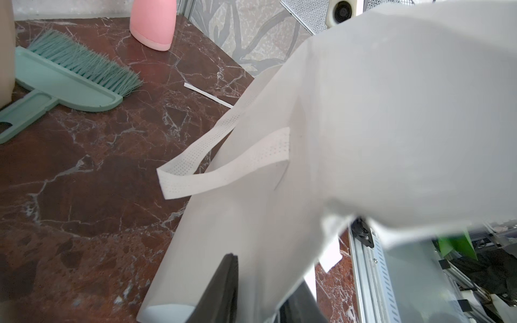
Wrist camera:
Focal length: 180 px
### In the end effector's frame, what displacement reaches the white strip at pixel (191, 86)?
Left by 151 mm, then up by 43 mm, then forward by 379 mm

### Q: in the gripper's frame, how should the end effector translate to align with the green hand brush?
Left by 264 mm, then up by 72 mm

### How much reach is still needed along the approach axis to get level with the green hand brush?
Approximately 219 mm

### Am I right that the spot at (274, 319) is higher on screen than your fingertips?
No

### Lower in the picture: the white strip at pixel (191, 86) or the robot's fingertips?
The robot's fingertips

